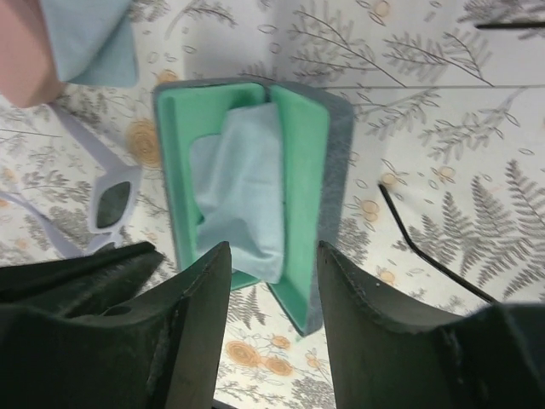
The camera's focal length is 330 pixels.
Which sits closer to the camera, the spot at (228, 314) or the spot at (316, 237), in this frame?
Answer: The spot at (316, 237).
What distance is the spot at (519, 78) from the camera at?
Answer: 16.7cm.
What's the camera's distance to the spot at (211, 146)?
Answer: 20.7cm.
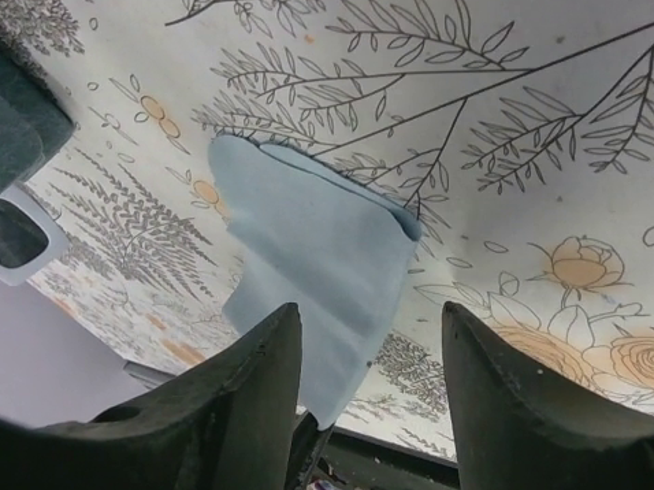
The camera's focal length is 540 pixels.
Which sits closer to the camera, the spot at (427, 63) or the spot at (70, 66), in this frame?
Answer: The spot at (427, 63).
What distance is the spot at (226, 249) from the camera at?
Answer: 23.4cm.
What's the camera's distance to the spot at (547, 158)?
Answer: 10.4cm.
